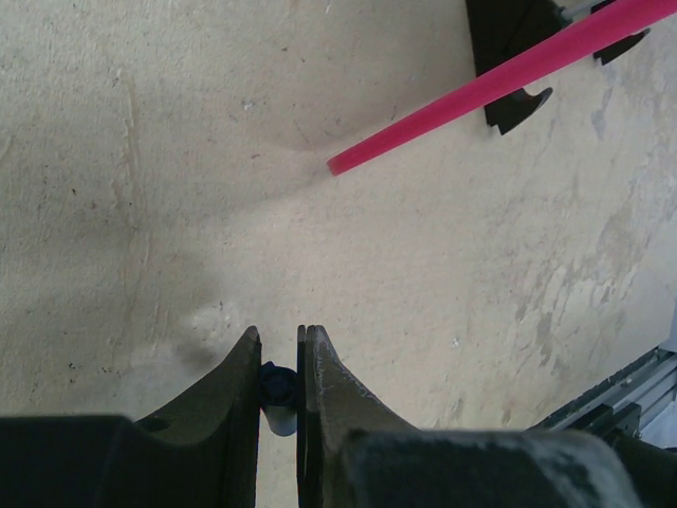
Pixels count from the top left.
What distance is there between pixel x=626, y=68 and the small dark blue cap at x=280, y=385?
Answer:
16.4 inches
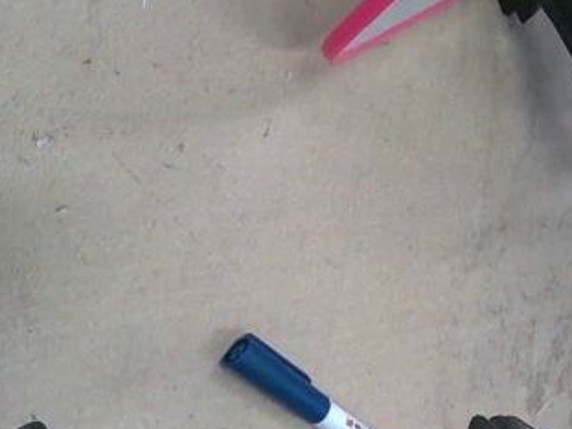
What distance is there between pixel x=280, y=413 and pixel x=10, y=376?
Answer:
3.6 inches
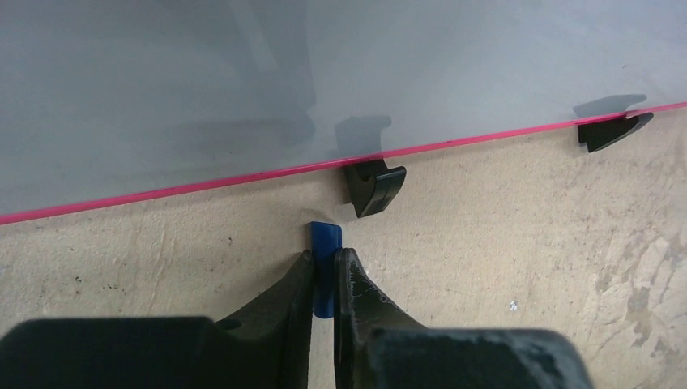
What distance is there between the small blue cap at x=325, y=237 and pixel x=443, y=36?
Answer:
4.3 inches
